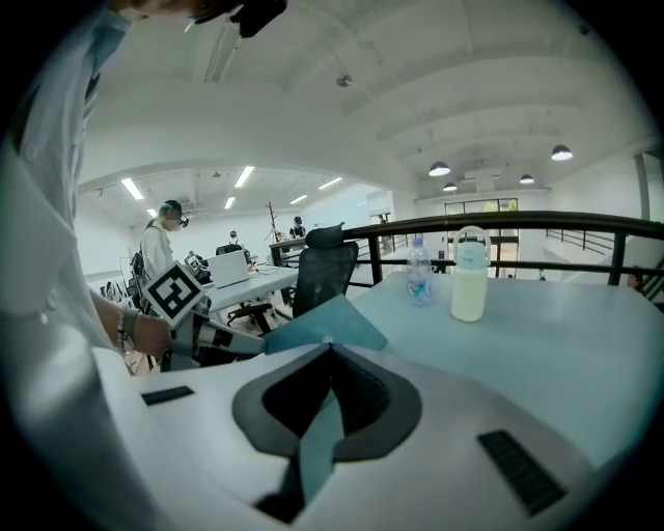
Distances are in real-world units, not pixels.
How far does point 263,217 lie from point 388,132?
455.7 centimetres

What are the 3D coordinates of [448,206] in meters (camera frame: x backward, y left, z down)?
(-5.192, -4.501, -2.304)

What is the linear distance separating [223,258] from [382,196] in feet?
15.84

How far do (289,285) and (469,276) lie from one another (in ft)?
3.58

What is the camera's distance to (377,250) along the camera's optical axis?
97.6cm

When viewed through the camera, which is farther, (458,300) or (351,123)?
(351,123)

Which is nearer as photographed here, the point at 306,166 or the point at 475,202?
the point at 306,166

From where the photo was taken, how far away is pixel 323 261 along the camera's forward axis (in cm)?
102.7

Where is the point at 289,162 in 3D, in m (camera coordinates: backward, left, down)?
(-2.050, 0.688, -1.545)

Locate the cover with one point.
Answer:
[317, 324]

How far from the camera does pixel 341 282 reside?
893 mm

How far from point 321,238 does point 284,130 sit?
2.14 metres

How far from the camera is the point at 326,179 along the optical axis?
15.281 ft

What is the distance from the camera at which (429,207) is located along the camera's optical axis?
5.58m

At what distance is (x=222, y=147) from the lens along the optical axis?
137.2cm

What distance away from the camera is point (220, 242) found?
4.17 meters

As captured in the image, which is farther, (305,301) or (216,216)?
(216,216)

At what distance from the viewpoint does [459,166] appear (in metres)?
4.00
